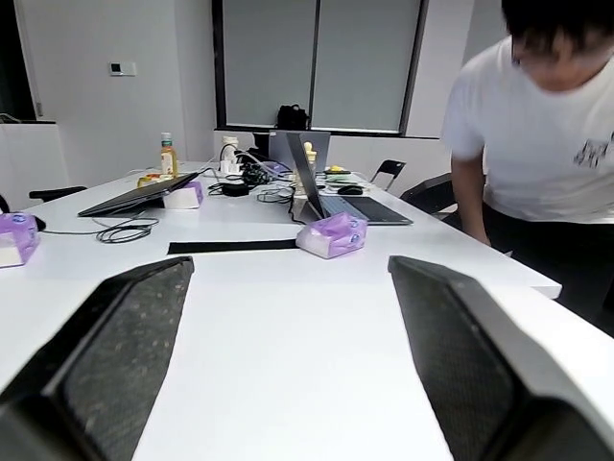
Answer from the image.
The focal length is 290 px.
Query: Tell me the distance from the viewpoint to the purple tissue pack at (336, 235). Report lengths in centimetres.
Result: It's roughly 55.7 cm from the lens.
Query: Measure the width of the purple tissue pack at (336, 235) from the image. Report lengths in centimetres.
Result: The purple tissue pack at (336, 235): about 7.9 cm.
Query: Compute the real length of the purple tissue pack at (336, 235). Report lengths in centimetres.
Result: Probably 14.2 cm.
